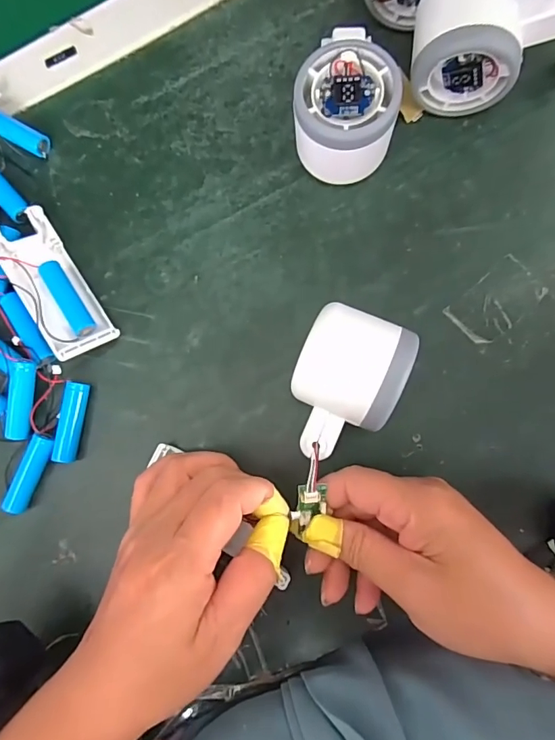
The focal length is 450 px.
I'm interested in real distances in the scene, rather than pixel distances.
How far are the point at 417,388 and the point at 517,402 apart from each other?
60mm

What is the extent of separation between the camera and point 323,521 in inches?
9.17

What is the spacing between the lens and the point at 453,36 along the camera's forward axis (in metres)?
0.247

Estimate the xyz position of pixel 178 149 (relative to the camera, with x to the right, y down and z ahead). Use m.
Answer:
(-0.067, -0.149, 0.306)

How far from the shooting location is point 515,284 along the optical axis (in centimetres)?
28.0

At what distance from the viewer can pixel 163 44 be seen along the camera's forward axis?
1.026 feet

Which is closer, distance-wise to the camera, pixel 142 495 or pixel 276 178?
pixel 142 495

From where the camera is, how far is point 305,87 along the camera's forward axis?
0.824 feet

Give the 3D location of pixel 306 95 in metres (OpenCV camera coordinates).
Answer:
(0.016, -0.152, 0.252)

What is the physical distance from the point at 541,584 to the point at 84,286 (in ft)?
1.004

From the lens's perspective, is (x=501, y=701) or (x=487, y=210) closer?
(x=501, y=701)

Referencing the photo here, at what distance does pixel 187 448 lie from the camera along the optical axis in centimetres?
28.8

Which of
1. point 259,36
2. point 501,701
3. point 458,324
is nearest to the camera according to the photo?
point 501,701

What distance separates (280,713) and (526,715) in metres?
0.121

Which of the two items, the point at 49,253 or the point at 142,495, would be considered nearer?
the point at 142,495

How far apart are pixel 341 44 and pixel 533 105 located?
0.137 m

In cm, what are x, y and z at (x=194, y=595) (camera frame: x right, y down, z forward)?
(-3.6, 9.8, 19.3)

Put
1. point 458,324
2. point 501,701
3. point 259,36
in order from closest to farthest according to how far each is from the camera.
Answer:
point 501,701 → point 458,324 → point 259,36

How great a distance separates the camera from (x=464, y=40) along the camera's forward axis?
9.71 inches

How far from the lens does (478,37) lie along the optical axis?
0.245 metres

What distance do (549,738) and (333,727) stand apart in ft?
0.313

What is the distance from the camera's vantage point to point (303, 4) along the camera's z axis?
31.0 centimetres

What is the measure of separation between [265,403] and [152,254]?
0.411ft
